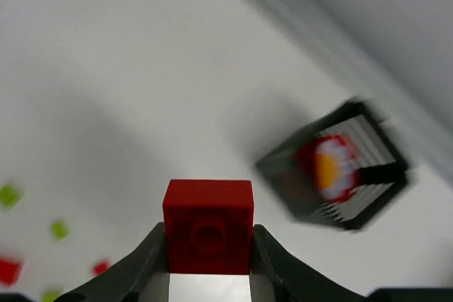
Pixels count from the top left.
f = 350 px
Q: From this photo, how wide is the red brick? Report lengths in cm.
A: 3.2 cm
